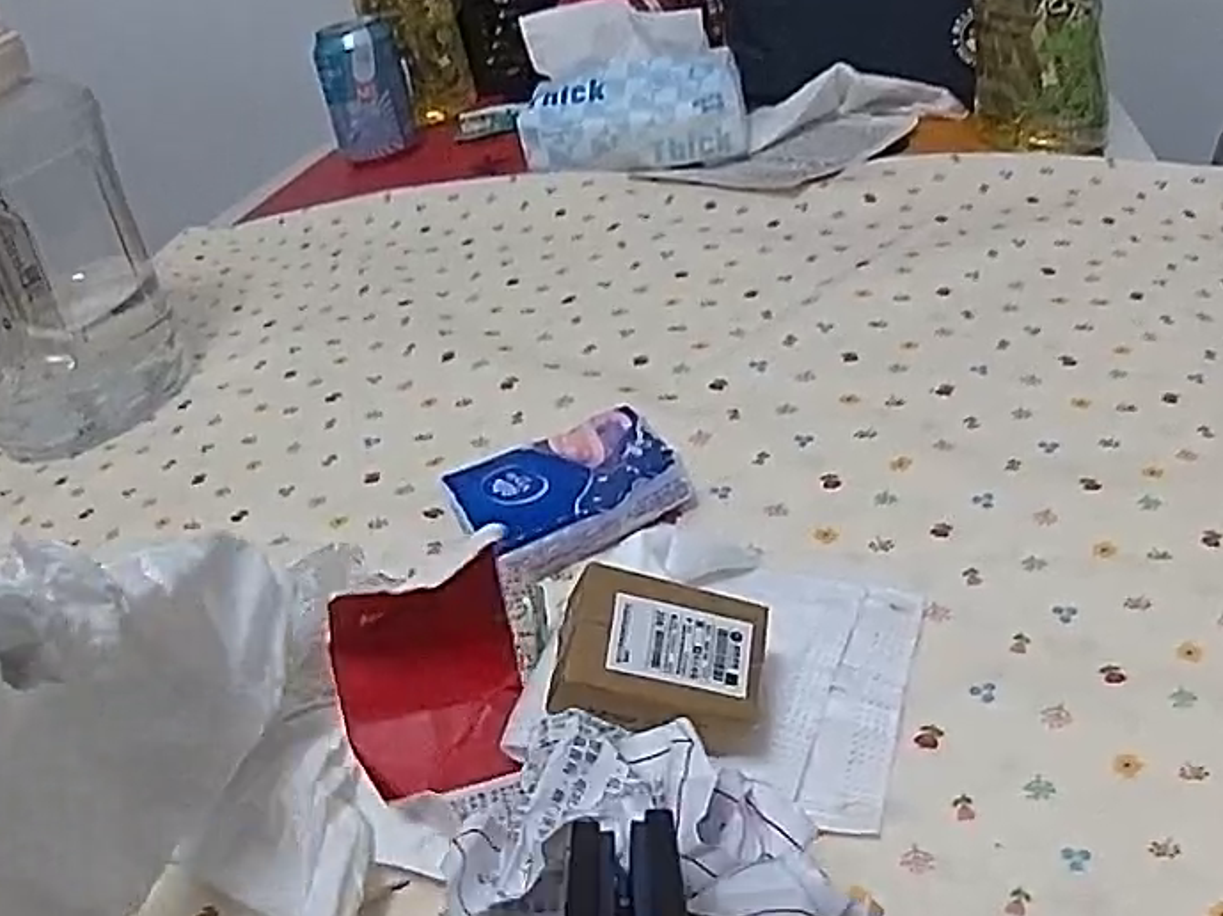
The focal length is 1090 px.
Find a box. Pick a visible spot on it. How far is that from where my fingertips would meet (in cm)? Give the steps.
Where the fingertips would meet: pixel (614, 865), depth ≈ 12.9 cm
Box: pixel (650, 648), depth ≈ 25.0 cm
Ahead = object depth - fingertip depth = 25.0 - 12.9 = 12.1 cm
Right of the fingertips ≈ 0.9 cm
Down from the fingertips ≈ -1.7 cm
Distance = sqrt(ahead^2 + right^2 + down^2) = sqrt(12.1^2 + 0.9^2 + (-1.7)^2) = 12.3 cm
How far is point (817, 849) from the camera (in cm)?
25.4
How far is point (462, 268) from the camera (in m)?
0.58
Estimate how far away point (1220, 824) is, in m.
0.23
